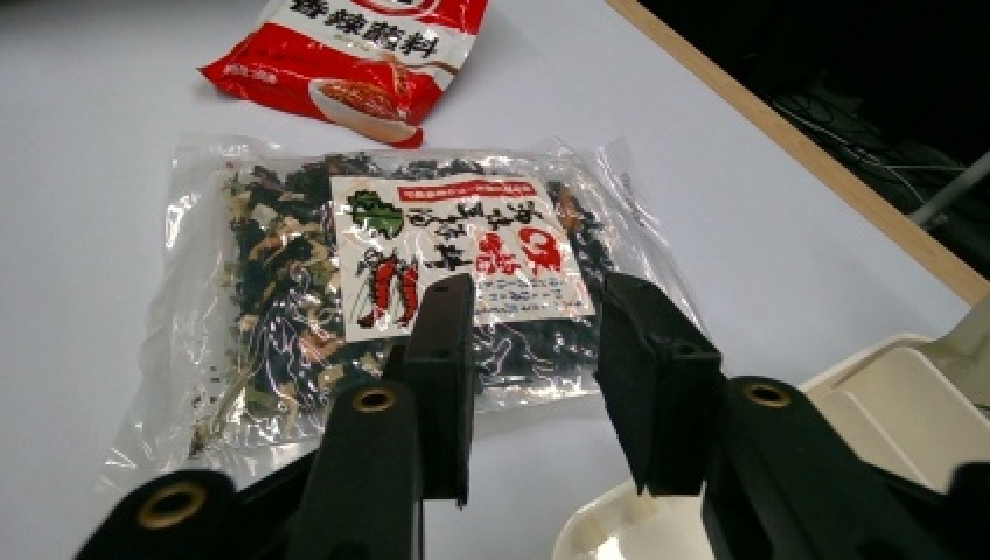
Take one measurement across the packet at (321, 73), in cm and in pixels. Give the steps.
Physical span: about 16.7 cm
Opposite edges: (204, 73), (456, 73)
Span in pixels = 456 - 204 = 252 px
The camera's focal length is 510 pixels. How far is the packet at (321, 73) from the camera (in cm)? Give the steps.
Depth = focal length * physical span / span in pixels = 510 * 16.7 / 252 = 33.8 cm
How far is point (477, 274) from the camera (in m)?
0.249
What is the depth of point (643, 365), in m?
0.079
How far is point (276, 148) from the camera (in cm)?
31.1
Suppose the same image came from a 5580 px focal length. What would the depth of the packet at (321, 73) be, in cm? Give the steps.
Depth = focal length * physical span / span in pixels = 5580 * 16.7 / 252 = 369.8 cm
